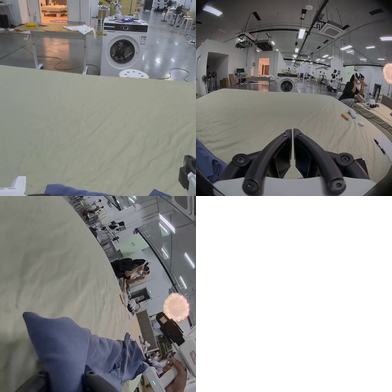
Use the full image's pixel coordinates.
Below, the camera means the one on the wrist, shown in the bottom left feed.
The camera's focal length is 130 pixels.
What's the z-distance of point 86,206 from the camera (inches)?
Maybe 271.9 inches.
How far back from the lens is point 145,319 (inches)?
I'd estimate 140.6 inches.
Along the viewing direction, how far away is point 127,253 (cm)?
The camera is 545.4 centimeters from point 127,253.
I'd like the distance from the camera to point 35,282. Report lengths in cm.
Roughly 14.8 centimeters.
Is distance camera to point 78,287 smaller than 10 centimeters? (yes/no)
no
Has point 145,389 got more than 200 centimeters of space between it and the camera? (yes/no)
yes
